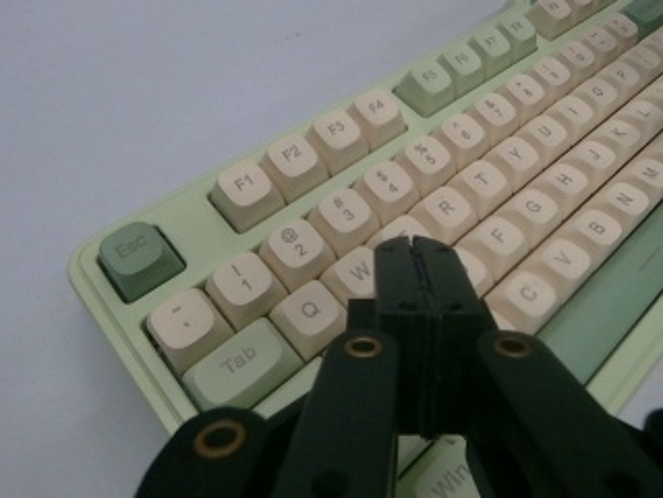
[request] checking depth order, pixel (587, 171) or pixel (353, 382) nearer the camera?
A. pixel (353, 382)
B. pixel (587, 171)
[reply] A.
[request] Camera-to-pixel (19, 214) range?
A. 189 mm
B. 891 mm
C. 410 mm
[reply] A.
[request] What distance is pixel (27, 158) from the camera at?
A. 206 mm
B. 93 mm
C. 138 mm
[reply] A.
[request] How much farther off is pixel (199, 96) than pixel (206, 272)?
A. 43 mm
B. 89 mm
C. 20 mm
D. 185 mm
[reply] B.
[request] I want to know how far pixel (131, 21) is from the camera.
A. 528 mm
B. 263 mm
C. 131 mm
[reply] B.
